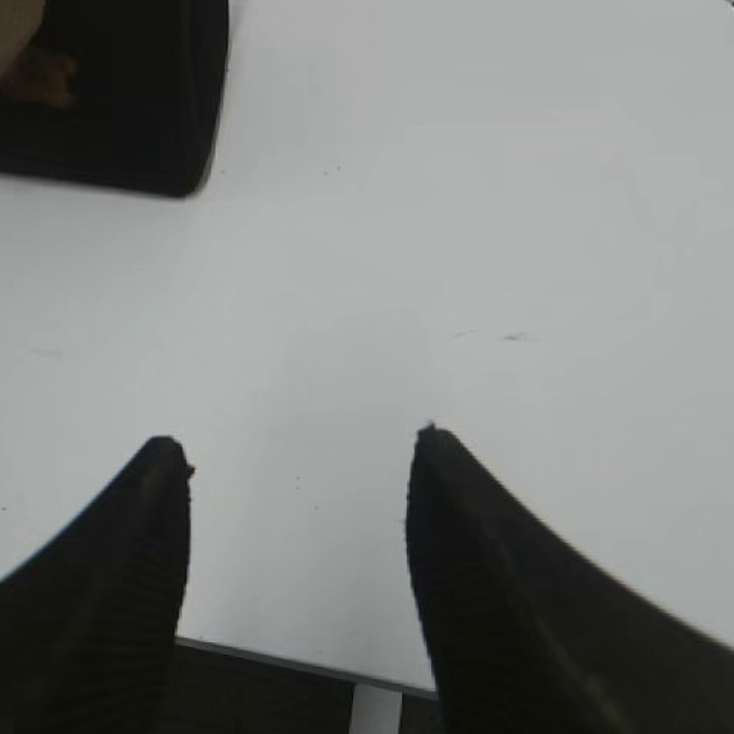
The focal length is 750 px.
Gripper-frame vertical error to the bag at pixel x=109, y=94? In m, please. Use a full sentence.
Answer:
The up/down offset of the bag at pixel x=109, y=94 from the tool axis, in the gripper frame, is 0.029 m up.
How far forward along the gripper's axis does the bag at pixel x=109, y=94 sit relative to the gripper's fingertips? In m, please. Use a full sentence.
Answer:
Counting only the direction the gripper points, the bag at pixel x=109, y=94 is ahead of the jaw tips by 0.293 m.
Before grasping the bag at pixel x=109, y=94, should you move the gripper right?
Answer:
no
